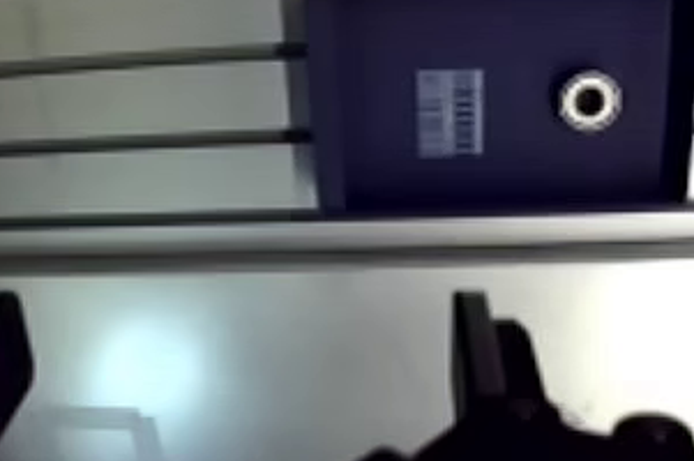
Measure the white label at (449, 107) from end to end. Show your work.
True size ≈ 5.0 cm
Edges: (449, 70), (449, 157)
Apparent size = 157 - 70 = 87 px
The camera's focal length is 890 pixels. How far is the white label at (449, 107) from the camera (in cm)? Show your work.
Distance = focal length × true size / apparent size = 890 × 5.0 / 87 = 51.1 cm
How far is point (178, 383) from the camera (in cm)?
56.3
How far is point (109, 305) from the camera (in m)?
0.537
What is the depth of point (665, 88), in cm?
48.3
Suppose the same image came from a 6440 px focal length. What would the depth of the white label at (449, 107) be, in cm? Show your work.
Distance = focal length × true size / apparent size = 6440 × 5.0 / 87 = 370.1 cm
